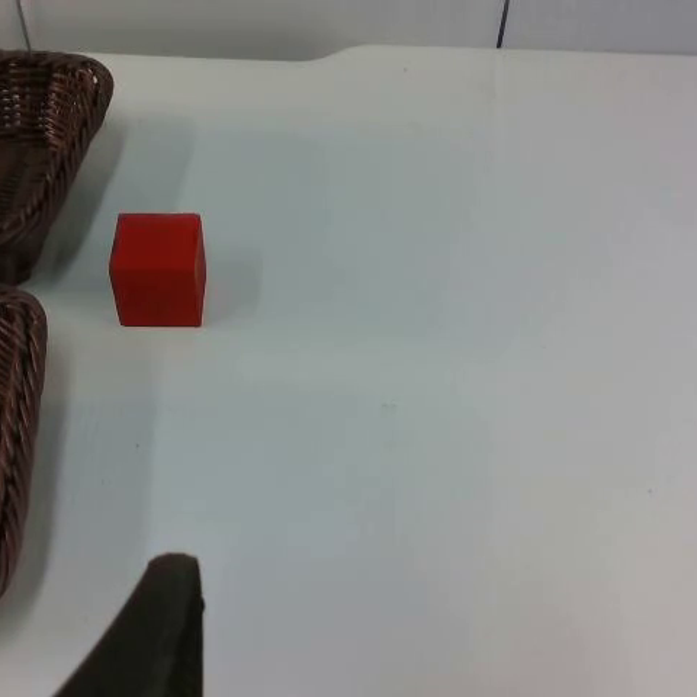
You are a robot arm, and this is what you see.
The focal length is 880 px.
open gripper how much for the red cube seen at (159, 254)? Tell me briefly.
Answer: The span of the red cube seen at (159, 254) from edge to edge is 5.6 cm.
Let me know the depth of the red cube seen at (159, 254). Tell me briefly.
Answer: The distance from the camera to the red cube seen at (159, 254) is 50.2 cm.
